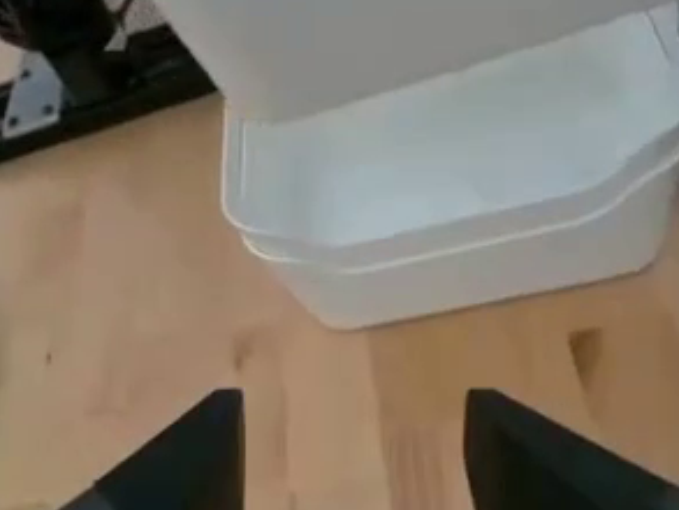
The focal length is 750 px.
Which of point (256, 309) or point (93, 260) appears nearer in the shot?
point (256, 309)

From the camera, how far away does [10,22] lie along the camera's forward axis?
1.602 ft

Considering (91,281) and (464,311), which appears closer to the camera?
(464,311)

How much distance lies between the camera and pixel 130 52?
0.56 meters

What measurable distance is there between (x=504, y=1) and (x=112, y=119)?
0.40m

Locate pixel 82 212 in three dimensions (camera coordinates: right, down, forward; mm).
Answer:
(-180, -30, 517)

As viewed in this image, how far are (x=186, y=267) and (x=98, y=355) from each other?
7.5 centimetres

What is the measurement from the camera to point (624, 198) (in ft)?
1.06

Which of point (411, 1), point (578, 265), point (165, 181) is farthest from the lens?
point (165, 181)

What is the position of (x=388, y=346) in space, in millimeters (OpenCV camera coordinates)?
(24, 47, 387)

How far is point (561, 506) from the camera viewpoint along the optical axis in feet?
0.25

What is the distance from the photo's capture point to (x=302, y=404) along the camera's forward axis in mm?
381

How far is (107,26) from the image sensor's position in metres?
0.53

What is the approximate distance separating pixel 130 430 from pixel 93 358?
0.195 feet

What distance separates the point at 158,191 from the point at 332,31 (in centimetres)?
30.9

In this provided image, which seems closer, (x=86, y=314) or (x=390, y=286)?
(x=390, y=286)

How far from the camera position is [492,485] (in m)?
0.09

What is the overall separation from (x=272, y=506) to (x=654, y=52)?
277 millimetres

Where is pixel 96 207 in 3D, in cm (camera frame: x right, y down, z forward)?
(-16.9, -3.3, 51.4)

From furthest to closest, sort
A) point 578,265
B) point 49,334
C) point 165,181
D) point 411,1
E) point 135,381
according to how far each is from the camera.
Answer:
point 165,181
point 49,334
point 135,381
point 578,265
point 411,1

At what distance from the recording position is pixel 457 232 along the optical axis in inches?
12.91

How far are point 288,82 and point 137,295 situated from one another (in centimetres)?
26.1

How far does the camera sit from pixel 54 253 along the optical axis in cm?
50.0
